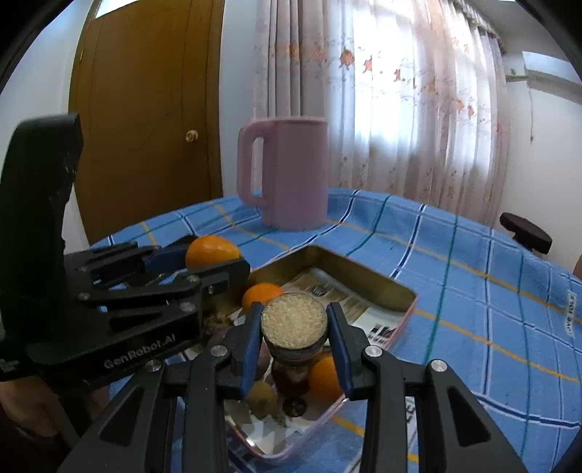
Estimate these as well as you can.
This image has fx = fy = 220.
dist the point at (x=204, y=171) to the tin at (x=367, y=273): 0.97 m.
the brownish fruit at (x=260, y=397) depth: 0.13 m.
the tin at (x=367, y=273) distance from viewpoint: 0.23 m.
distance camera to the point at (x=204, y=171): 0.96 m.
